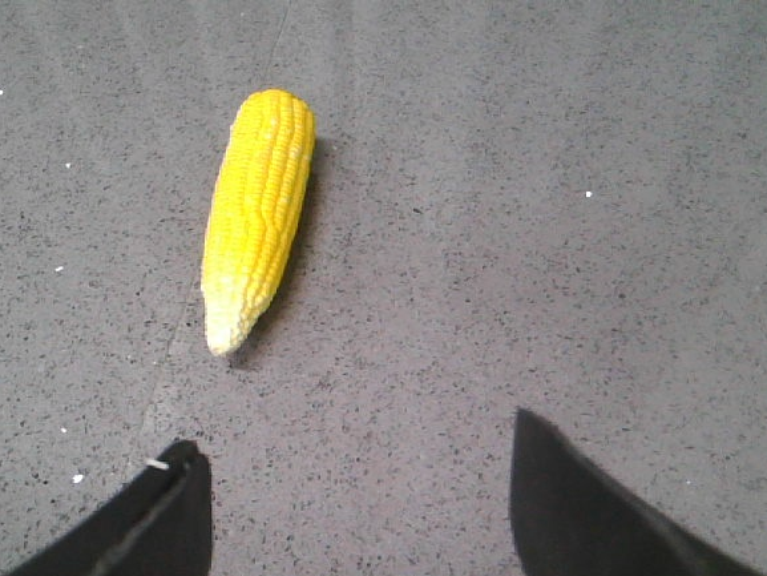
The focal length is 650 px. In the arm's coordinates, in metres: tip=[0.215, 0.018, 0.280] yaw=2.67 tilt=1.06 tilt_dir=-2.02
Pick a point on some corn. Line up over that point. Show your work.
Corn: at (257, 202)
Spot straight below the gripper: below the image
Gap right in the image ≈ -0.061 m
Gap up in the image ≈ 0.214 m
Image right, in the arm's axes = (cos(yaw), sin(yaw)) = (cos(2.67), sin(2.67)) = (-0.891, 0.454)
Image up, in the arm's axes = (-sin(yaw), cos(yaw)) = (-0.454, -0.891)
Move = gap right × image right + gap up × image up = -0.061 × (-0.891, 0.454) + 0.214 × (-0.454, -0.891) = (-0.043, -0.218) m
Goal = tip + move = (0.215, 0.018) + (-0.043, -0.218) = (0.172, -0.200) m
Distance to move = √((-0.043)² + (-0.218)²) = 0.222 m
Lined up to begin with (within 0.02 m)? 0.222 ≥ 0.02, so no
